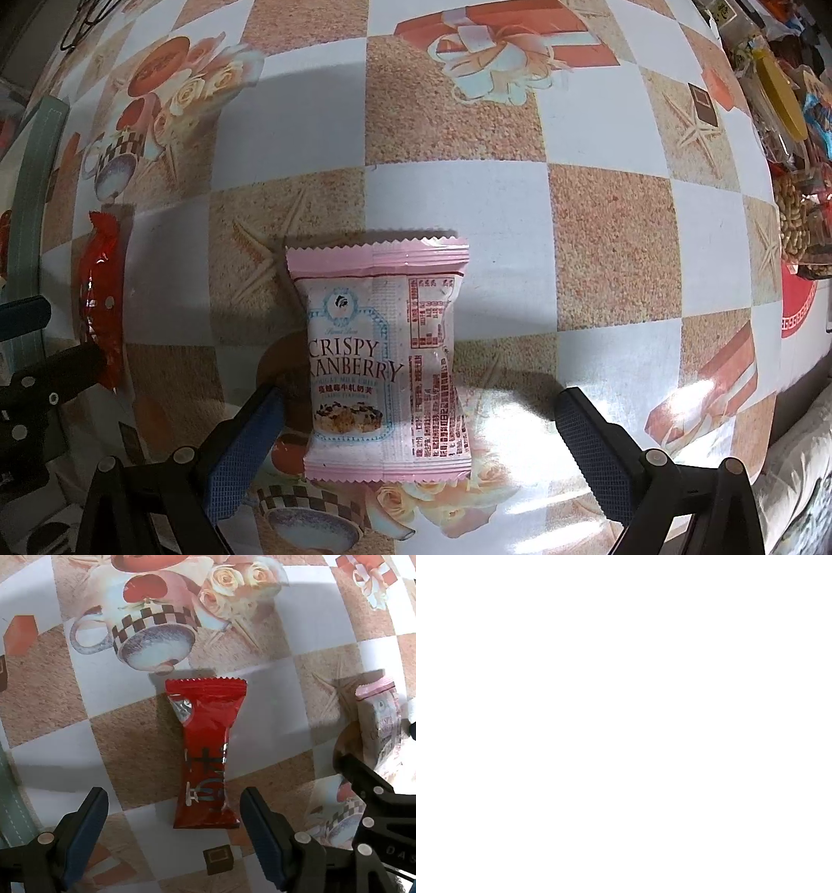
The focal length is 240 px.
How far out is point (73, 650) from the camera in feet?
0.393

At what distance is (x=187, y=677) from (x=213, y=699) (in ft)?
0.083

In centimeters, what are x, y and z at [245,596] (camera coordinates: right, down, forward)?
(2.6, -8.0, 13.3)

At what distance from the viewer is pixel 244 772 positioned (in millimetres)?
146

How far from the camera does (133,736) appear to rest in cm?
13.2

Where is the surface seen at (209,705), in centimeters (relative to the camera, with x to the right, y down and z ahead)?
(0.1, -0.9, 11.8)

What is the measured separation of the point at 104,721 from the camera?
12.8 centimetres

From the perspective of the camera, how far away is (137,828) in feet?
0.457

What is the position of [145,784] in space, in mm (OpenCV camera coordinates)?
(-38, 37, 137)

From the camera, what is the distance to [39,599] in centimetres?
11.0

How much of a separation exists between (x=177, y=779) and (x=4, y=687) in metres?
0.135

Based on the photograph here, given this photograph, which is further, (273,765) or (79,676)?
(273,765)

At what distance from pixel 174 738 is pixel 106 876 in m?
0.121

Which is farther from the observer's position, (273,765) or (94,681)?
(273,765)

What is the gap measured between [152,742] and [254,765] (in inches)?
2.56

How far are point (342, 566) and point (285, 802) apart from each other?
19.8 centimetres

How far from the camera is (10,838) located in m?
0.091

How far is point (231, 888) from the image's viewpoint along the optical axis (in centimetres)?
15.7

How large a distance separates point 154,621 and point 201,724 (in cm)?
6.7

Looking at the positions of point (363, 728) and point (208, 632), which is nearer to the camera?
point (208, 632)

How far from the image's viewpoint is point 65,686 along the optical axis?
12.2 cm
